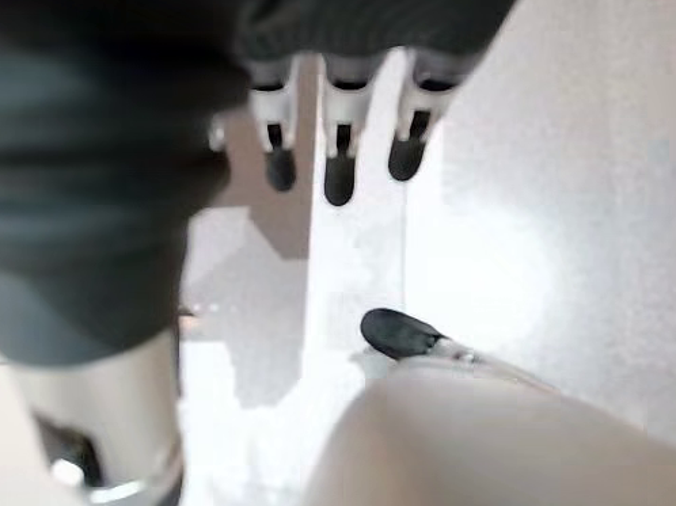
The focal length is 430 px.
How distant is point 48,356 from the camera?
8.4 cm

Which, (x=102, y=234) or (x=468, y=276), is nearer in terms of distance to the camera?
(x=102, y=234)

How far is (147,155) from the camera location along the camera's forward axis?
0.239 ft

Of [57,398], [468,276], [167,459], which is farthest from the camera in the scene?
[468,276]

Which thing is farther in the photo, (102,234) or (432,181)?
(432,181)

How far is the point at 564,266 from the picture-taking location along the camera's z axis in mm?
652

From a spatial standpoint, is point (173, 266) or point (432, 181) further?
point (432, 181)

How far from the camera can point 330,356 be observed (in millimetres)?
676

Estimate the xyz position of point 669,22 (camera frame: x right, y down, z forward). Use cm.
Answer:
(46.7, -32.5, 70.3)

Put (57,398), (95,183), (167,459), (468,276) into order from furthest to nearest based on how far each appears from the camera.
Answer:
(468,276) → (167,459) → (57,398) → (95,183)

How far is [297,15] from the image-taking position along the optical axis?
84mm

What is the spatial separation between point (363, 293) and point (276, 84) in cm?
54.1

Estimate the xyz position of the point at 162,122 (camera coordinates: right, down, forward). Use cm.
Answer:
(-3.0, -2.2, 7.1)

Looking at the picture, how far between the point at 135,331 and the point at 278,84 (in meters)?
0.112

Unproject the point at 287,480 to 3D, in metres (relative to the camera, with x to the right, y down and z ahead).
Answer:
(-0.080, 0.361, 0.647)

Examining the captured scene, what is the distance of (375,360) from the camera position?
65.8 cm

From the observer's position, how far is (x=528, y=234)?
0.669m

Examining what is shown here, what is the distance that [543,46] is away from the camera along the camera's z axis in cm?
73.8

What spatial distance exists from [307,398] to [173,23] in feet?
2.170

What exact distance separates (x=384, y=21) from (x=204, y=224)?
2.478 feet

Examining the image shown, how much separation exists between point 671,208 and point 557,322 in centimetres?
21.0

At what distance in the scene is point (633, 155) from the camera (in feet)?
2.205
